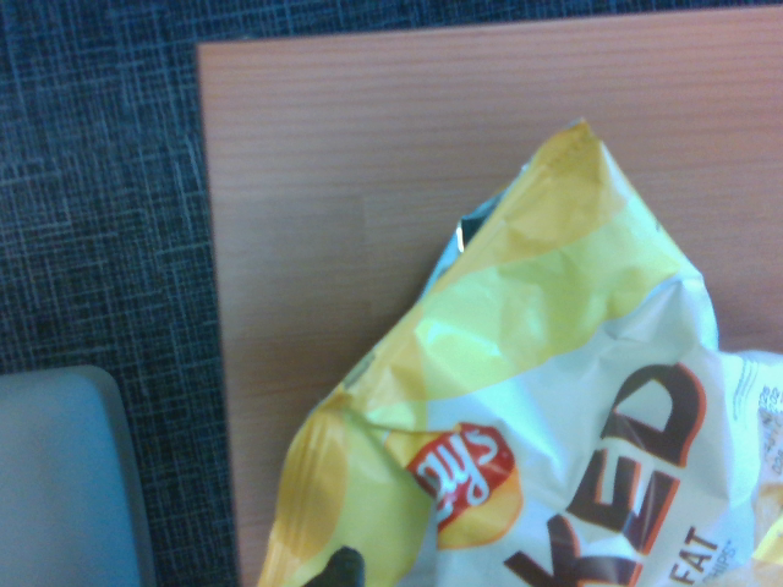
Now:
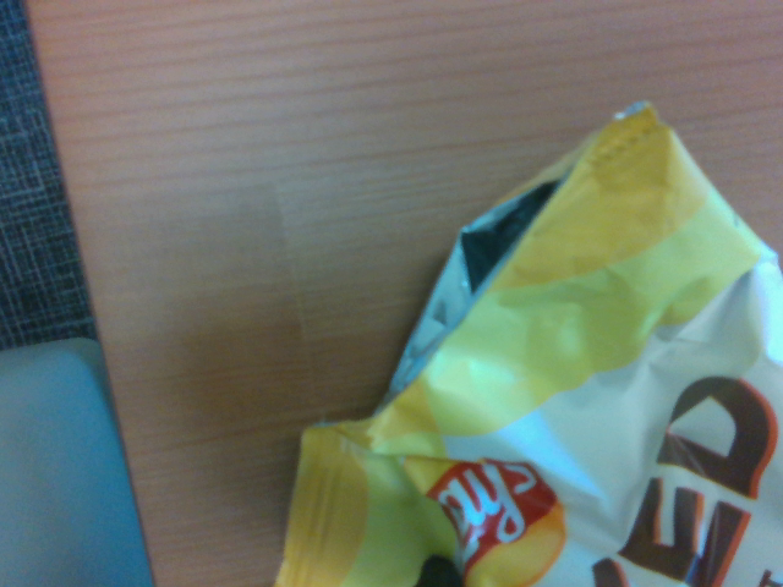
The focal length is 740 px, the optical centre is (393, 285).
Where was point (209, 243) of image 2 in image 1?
[310, 236]
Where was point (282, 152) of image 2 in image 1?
[369, 173]
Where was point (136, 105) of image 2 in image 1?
[268, 133]
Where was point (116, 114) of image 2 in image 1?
[253, 138]
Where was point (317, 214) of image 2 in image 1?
[391, 220]
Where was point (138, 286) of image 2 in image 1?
[255, 264]
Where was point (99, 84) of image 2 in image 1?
[244, 116]
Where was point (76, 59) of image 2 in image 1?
[229, 96]
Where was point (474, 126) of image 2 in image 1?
[509, 165]
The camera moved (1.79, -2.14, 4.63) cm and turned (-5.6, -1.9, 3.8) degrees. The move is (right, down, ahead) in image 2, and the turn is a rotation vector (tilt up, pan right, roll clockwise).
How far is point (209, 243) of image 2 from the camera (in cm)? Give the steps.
In image 1: (310, 236)
Lens distortion: small
Without the rotation = (310, 236) rotated by (5.6, 1.9, -3.8) degrees = (328, 168)
Parallax in x = 328 − 209 = 119 px
Pixels from centre = 328 − 393 = -65 px
Depth = (focal length × move right − pixels from centre × move ahead) / parallax = (740 × 1.79 − (-65) × 4.63) / 119 = (1324.6 − (-300.95)) / 119 = 1625.55 / 119 = 13.7 cm
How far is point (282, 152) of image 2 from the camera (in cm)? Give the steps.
In image 1: (369, 173)
Lens distortion: small
Without the rotation = (369, 173) rotated by (5.6, 1.9, -3.8) degrees = (383, 99)
Parallax in x = 383 − 282 = 101 px
Pixels from centre = 383 − 393 = -10 px
Depth = (focal length × move right − pixels from centre × move ahead) / parallax = (740 × 1.79 − (-10) × 4.63) / 101 = (1324.6 − (-46.3)) / 101 = 1370.9 / 101 = 13.6 cm
